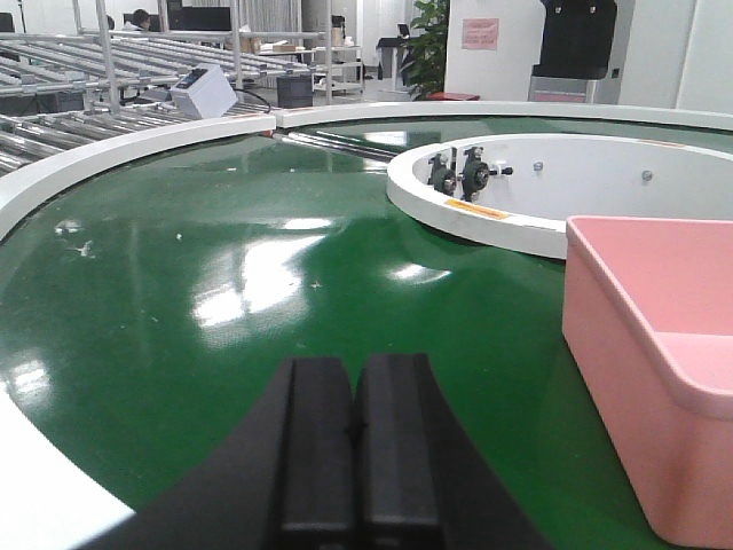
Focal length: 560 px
Find the distance between the bin near <653, 345> and the camera. Answer in a sentence. The distance from the camera to the bin near <653, 345> comes out to 28.3 cm.
Find the distance between pixel <369, 400> and the camera. Answer in a sentence. The distance from the camera to pixel <369, 400> comes out to 9.9 cm.
Find the distance between pixel <460, 354> and the camera. Answer in a sentence. The distance from the camera to pixel <460, 354> comes out to 44.2 cm.
